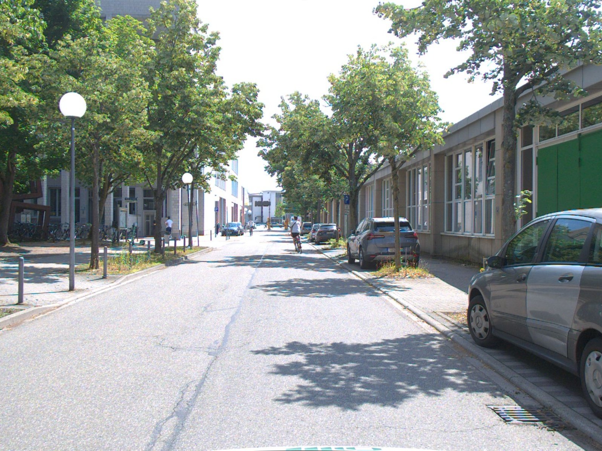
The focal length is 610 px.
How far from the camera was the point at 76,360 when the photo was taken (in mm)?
6767

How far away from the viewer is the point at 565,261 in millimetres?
5689

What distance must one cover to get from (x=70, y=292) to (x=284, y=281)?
5.26 m

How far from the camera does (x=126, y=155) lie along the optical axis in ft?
65.4

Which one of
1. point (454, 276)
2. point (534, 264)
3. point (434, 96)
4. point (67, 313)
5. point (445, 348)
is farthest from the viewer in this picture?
point (454, 276)

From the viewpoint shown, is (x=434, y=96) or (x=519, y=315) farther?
(x=434, y=96)

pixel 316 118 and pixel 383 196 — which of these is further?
pixel 383 196

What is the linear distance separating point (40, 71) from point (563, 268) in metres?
14.7

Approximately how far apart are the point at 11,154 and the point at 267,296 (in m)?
19.7

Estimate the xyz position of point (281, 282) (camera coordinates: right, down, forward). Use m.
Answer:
(-0.48, 1.38, 15.57)

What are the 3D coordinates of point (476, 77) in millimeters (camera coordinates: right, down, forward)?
(3084, -2489, 10678)

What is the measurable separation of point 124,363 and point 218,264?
15987mm

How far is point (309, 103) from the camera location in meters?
29.5

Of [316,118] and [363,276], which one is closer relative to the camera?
[363,276]

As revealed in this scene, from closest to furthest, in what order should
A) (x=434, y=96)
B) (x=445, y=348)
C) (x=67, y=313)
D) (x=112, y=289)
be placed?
1. (x=445, y=348)
2. (x=67, y=313)
3. (x=112, y=289)
4. (x=434, y=96)

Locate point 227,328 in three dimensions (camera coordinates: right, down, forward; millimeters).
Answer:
(-1051, 1415, 8728)

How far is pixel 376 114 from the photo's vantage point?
16515 mm

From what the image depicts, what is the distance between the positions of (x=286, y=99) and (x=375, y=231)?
1098cm

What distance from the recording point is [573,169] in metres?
14.3

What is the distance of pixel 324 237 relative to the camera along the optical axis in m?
43.3

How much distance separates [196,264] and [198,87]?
9.50 metres

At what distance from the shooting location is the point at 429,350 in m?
7.36

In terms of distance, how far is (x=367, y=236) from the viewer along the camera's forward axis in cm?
1995
